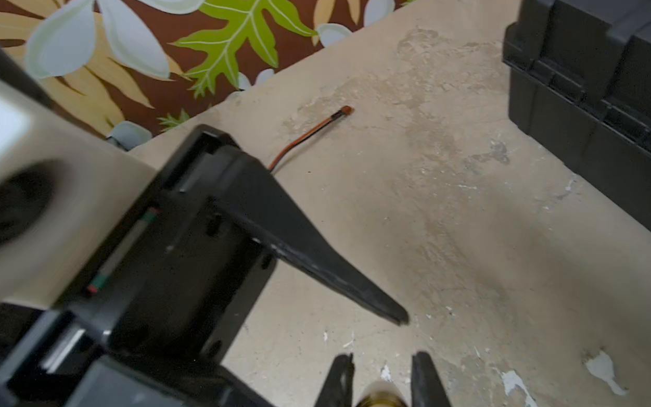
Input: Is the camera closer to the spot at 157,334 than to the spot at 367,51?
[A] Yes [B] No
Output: A
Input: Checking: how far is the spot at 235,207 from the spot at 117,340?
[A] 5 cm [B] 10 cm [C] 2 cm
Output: A
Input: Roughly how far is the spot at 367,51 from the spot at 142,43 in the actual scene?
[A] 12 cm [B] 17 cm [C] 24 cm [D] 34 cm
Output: D
